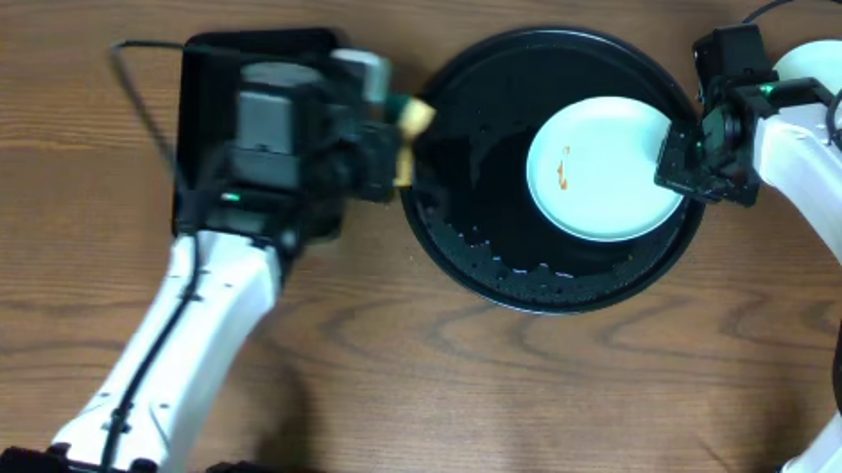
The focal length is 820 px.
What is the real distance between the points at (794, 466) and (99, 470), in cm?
52.2
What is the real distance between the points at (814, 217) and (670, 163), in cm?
25.5
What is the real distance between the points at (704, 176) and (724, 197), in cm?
4.2
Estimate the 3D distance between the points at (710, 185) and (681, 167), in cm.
3.4
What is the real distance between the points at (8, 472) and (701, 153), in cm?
61.1
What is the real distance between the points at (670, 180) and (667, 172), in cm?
0.8
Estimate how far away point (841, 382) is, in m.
0.517
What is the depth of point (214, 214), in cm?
56.6
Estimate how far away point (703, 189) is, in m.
0.819
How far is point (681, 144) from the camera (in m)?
0.827
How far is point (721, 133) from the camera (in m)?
0.669
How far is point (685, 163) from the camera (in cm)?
82.3
